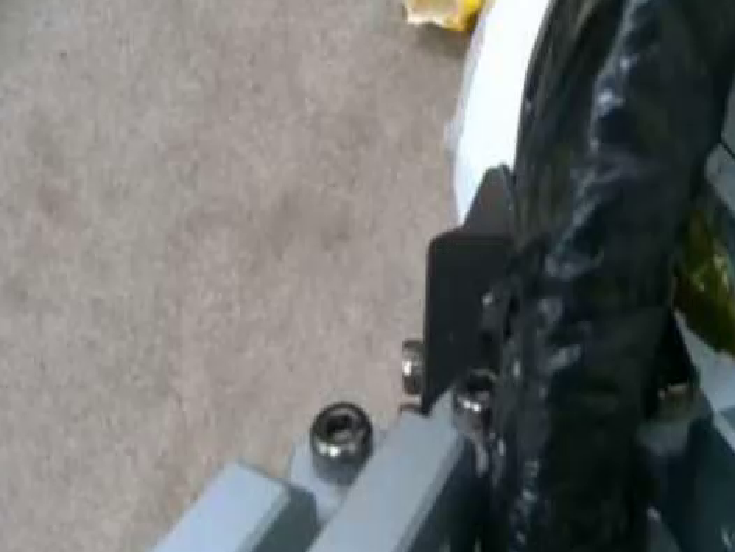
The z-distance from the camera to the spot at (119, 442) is 42.8 cm.
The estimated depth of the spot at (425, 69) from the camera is 44.7 cm.
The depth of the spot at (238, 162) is 45.8 cm.
